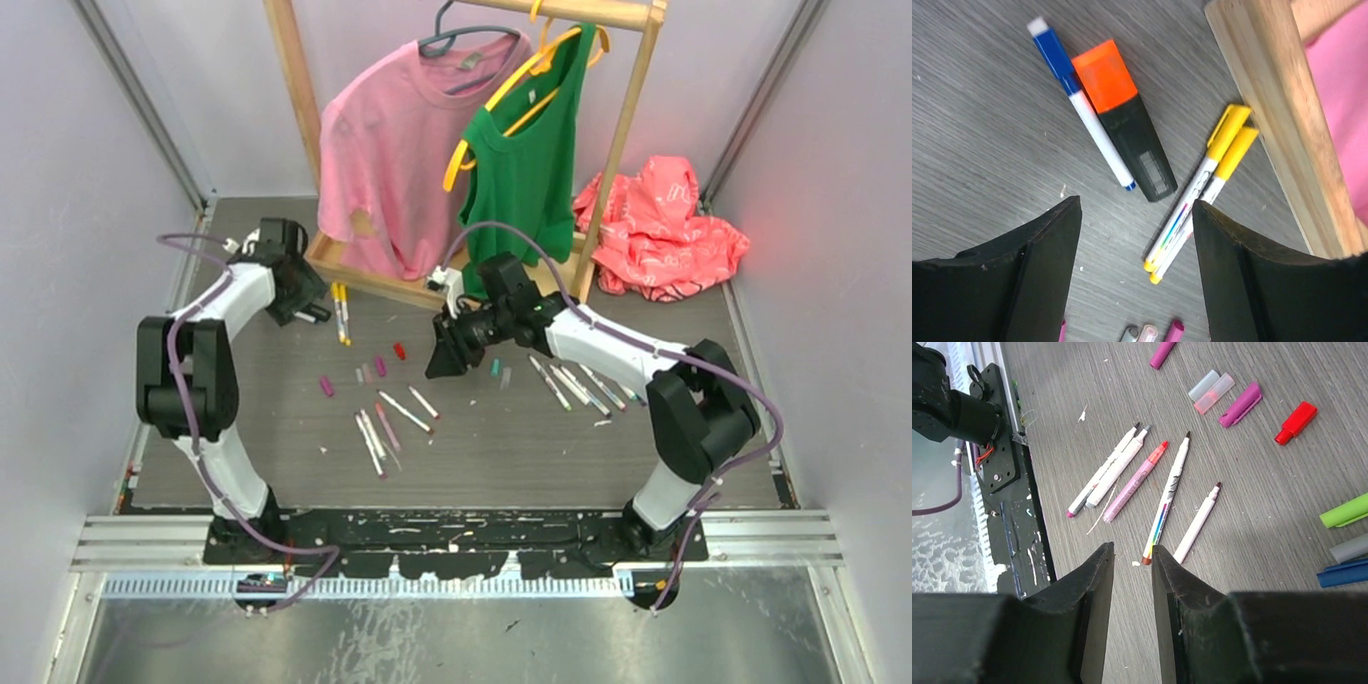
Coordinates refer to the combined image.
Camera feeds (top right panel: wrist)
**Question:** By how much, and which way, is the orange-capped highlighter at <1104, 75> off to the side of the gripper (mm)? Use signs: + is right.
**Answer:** -17

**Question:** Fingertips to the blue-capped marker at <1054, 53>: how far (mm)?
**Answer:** 90

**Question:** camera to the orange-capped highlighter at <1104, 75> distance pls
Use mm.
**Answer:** 151

